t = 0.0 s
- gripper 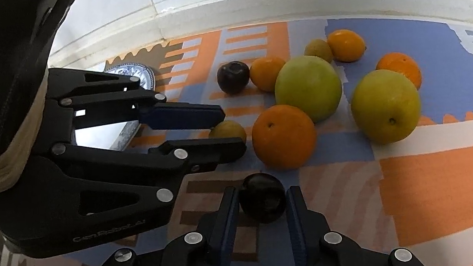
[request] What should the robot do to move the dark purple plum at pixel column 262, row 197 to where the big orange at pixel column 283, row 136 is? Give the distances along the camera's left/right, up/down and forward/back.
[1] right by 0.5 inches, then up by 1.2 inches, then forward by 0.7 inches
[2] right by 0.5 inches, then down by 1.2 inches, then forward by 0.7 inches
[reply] [1]
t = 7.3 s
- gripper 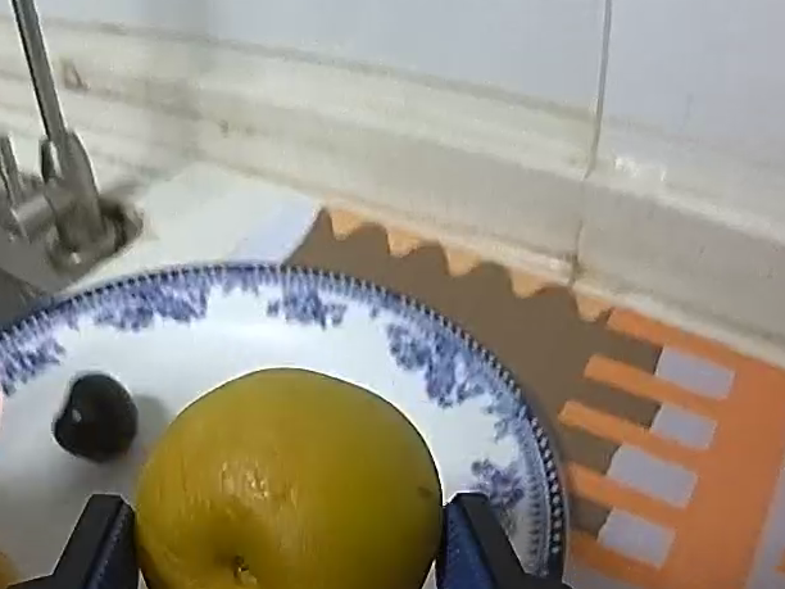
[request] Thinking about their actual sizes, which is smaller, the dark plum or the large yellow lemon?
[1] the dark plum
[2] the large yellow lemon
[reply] [1]
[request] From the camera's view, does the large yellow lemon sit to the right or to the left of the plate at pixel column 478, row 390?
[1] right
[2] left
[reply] [2]
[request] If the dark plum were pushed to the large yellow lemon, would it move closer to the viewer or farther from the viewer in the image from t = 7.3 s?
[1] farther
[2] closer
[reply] [2]
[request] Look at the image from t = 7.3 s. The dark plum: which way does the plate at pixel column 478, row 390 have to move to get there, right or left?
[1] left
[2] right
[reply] [1]
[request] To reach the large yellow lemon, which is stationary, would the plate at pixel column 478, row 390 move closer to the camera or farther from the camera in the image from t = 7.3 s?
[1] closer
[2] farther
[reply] [1]
